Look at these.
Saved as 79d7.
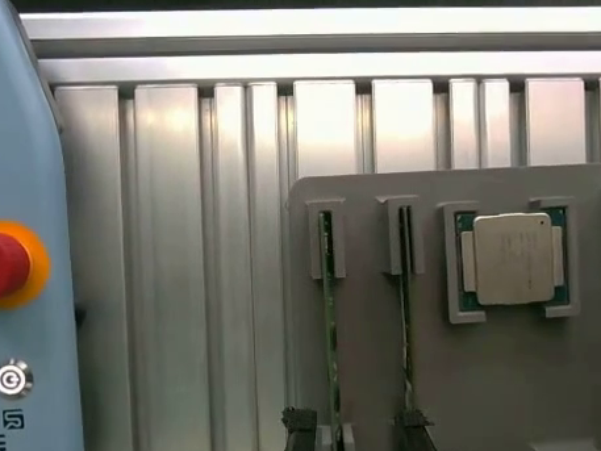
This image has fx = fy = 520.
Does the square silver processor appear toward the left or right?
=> right
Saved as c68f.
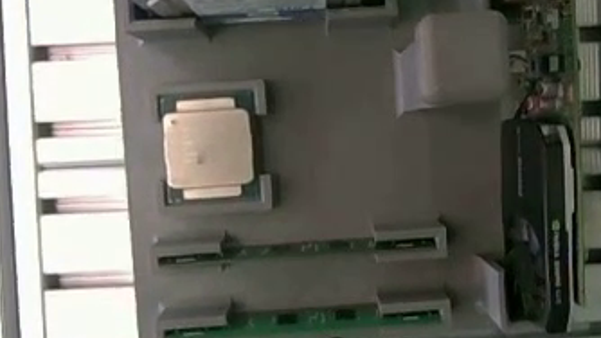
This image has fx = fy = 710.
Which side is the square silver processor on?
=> left
